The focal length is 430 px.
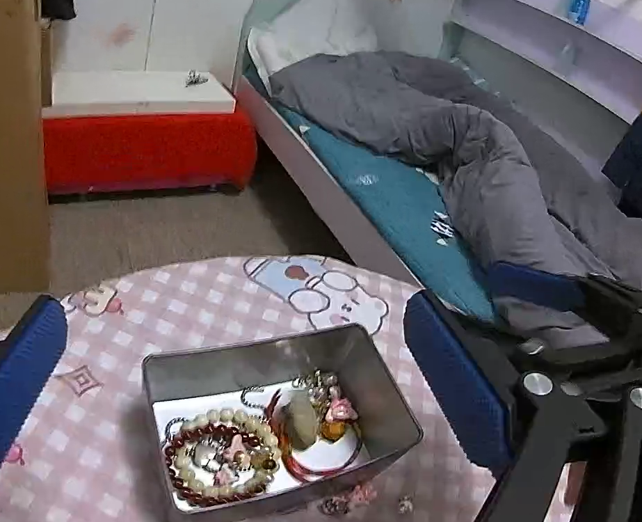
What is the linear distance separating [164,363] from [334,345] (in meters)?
0.117

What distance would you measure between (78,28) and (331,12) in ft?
3.494

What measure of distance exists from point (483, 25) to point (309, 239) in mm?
1416

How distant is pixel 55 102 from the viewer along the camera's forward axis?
1089 mm

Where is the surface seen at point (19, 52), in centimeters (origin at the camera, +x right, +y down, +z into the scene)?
(-59.0, -39.6, 61.9)

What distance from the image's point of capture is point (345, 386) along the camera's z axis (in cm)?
30.9

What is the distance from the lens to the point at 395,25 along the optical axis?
1841 mm

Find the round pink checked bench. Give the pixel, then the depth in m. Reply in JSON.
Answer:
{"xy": [106, 506], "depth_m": 0.205}

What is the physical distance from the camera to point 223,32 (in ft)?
4.871

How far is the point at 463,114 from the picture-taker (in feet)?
3.695

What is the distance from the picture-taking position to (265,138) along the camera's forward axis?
4.914 ft

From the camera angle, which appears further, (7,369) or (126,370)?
(126,370)

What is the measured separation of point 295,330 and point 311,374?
1.81 inches

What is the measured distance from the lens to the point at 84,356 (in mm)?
270

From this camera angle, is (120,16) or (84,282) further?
(120,16)

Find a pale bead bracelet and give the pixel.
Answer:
[232, 417]

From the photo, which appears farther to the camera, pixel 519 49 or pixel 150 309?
pixel 519 49

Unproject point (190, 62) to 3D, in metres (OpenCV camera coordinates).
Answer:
(-0.501, -0.780, 1.509)

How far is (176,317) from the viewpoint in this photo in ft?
1.063
